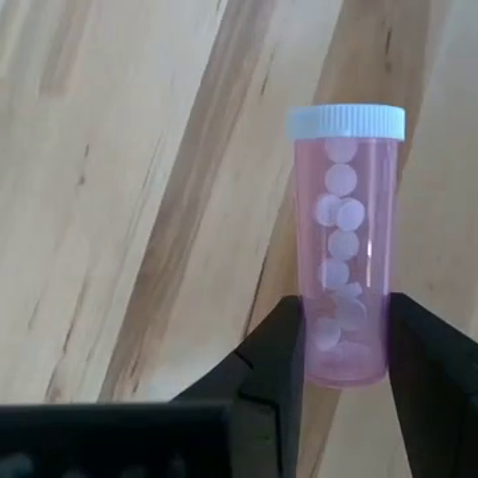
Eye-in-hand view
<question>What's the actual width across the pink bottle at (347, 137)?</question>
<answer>24 millimeters</answer>
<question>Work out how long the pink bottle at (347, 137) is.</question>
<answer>68 millimeters</answer>
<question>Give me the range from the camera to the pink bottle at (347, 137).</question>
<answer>103 millimeters</answer>
